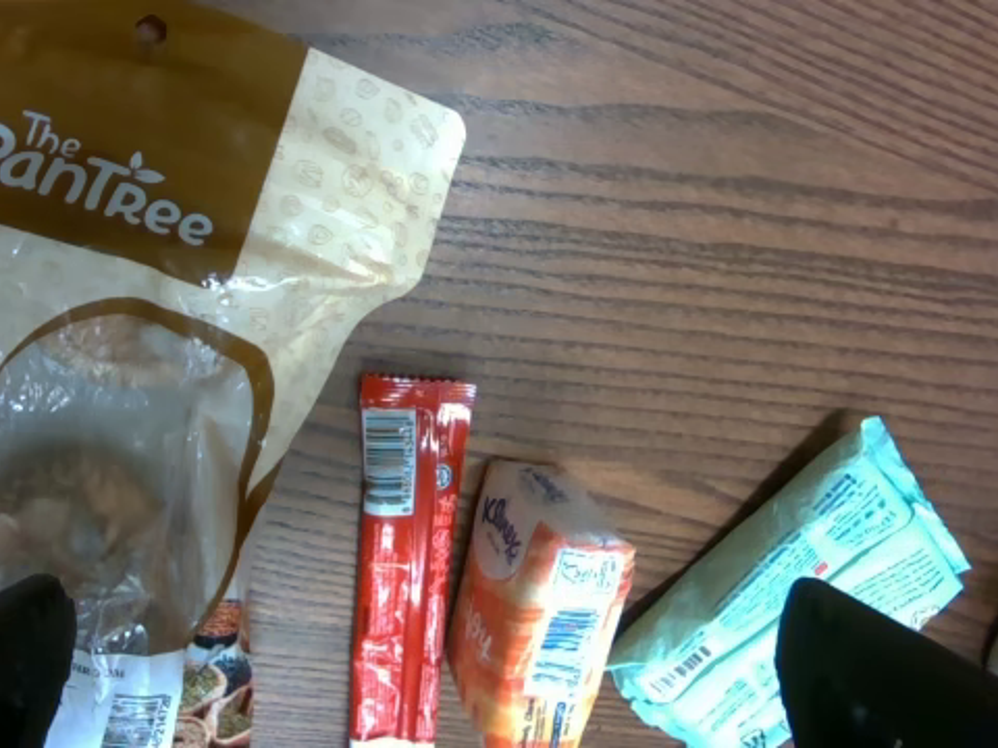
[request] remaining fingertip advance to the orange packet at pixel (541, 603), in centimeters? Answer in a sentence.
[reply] The approach depth from the fingertips to the orange packet at pixel (541, 603) is about 5.9 cm.
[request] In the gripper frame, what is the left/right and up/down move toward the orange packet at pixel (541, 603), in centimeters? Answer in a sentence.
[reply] In the gripper frame, pointing the fingers straight at the orange packet at pixel (541, 603) calls for a shift of 3.3 cm to the right and 5.6 cm down.
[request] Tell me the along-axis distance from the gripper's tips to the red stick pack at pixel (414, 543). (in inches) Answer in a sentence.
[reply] In the pointing direction, the distance still to close between the jaws and the red stick pack at pixel (414, 543) is 3.6 in.
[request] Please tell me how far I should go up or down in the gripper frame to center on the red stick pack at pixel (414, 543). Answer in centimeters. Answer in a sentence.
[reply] The TCP, moving up or down in the tool frame to center on the red stick pack at pixel (414, 543), needs to go 6.4 cm down.
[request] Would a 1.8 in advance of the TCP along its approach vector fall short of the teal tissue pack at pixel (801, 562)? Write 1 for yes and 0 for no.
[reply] 1
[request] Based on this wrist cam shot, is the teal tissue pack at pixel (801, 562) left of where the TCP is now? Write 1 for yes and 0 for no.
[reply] 0
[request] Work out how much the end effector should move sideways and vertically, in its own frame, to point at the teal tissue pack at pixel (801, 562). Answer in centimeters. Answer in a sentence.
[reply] Aligning the claw with the teal tissue pack at pixel (801, 562) in the gripper's own frame takes 13.0 cm to the right and 8.3 cm down.
